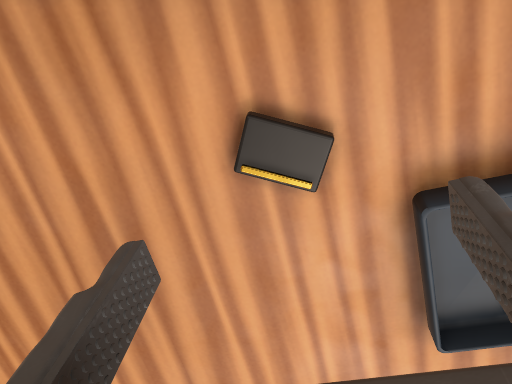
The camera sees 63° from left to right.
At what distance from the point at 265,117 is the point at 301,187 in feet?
0.142

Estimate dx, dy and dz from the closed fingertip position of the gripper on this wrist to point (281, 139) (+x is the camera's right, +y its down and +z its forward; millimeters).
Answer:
(1, -43, 65)

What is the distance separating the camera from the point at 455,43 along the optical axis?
0.200 meters

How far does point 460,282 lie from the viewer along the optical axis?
0.837ft

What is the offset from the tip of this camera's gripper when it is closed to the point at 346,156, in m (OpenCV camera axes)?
(0.037, -0.035, 0.076)

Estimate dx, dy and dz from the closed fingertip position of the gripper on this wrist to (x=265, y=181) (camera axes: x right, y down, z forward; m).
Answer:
(-0.007, -0.022, 0.087)

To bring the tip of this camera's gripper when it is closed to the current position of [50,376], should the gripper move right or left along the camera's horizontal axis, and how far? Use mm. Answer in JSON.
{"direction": "left", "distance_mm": 64}

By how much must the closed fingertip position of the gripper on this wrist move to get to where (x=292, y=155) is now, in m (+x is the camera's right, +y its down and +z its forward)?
(0.007, -0.035, 0.068)

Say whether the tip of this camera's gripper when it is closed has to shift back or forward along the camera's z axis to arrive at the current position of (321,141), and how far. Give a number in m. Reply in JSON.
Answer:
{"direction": "forward", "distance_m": 0.064}

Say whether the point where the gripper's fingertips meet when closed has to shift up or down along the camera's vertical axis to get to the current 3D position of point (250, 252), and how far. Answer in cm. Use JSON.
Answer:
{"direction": "down", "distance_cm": 2.3}

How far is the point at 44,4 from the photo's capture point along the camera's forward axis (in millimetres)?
209

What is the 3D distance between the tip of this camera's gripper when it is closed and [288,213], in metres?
0.095

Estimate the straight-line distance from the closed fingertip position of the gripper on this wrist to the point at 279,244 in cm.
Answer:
10.7

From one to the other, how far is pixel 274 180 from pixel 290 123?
3.2 cm

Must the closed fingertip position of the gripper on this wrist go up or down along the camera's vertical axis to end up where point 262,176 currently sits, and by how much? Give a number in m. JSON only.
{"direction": "up", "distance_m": 0.024}

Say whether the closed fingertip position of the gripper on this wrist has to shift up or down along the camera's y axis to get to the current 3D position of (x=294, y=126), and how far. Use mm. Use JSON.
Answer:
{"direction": "up", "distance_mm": 50}

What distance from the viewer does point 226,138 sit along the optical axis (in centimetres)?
23.1

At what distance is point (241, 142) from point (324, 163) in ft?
0.150

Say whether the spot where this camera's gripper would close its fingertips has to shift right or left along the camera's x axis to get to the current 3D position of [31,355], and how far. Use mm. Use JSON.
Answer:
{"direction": "left", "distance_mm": 73}

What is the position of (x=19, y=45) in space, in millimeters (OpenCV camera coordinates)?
(-125, -77, 219)
